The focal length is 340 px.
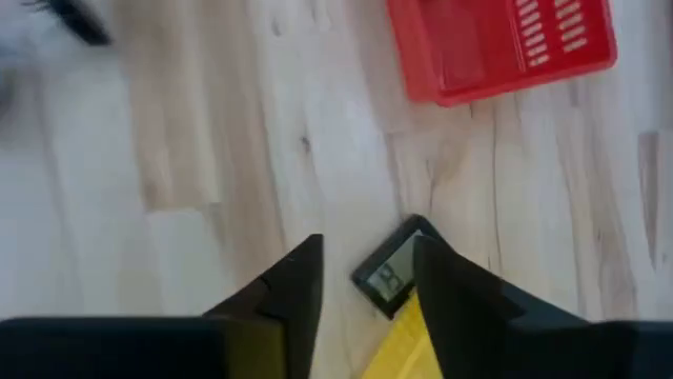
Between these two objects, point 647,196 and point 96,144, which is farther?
point 647,196

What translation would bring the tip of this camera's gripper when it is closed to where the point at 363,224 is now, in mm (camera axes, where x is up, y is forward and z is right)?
(-4, 117, 7)

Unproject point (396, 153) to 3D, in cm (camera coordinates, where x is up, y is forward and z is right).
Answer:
(2.5, 22.9, 4.0)

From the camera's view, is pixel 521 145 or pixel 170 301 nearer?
pixel 170 301

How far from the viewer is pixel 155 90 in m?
0.203

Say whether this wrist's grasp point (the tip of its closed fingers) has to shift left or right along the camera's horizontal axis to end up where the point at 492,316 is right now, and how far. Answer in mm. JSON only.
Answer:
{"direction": "right", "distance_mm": 17}

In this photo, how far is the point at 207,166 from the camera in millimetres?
209

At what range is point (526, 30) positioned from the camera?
0.761ft

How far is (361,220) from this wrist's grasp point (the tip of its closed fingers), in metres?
0.116

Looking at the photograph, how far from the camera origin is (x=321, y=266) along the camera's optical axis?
91 millimetres

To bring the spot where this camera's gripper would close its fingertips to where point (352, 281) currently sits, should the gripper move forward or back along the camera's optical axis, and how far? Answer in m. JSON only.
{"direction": "forward", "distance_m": 0.112}

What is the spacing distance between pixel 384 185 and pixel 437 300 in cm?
14.6

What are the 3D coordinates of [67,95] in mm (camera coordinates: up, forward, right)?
(55, 196, -156)

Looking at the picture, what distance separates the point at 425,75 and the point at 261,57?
10.1 centimetres

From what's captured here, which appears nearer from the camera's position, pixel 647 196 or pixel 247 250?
pixel 247 250

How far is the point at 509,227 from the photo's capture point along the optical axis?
0.799ft

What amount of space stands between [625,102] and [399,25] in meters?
0.190

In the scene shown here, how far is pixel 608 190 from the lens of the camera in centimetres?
25.6

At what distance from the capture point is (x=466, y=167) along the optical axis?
9.33 inches

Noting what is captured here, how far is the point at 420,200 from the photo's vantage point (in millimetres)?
232

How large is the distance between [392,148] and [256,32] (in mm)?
114

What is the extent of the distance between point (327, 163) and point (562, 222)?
180mm

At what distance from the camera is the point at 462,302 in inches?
2.84

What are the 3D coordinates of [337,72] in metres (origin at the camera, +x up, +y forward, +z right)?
(0.076, 0.221, 0.000)

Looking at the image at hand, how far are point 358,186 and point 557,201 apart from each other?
151mm
